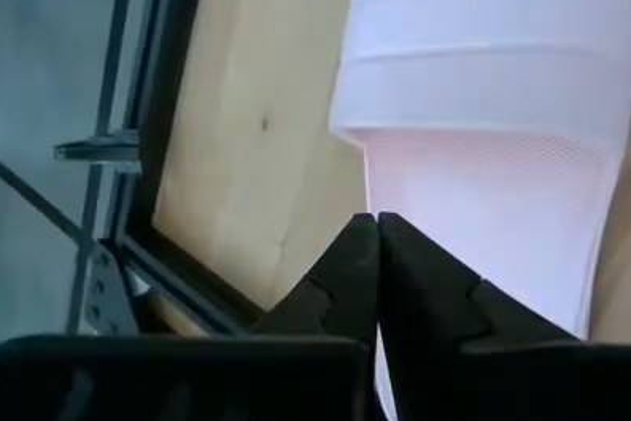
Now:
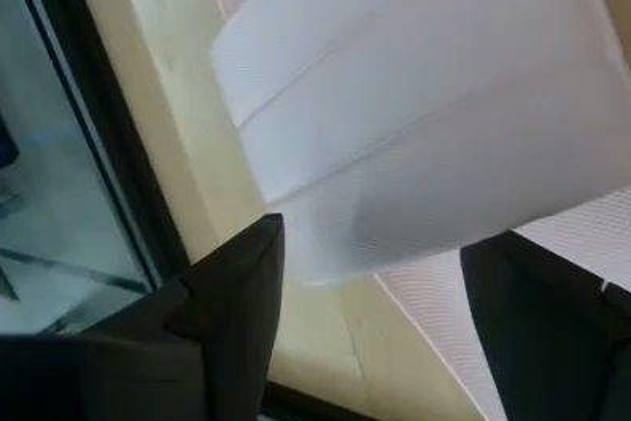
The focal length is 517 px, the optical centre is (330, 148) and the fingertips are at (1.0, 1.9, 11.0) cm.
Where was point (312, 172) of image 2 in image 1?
[391, 49]
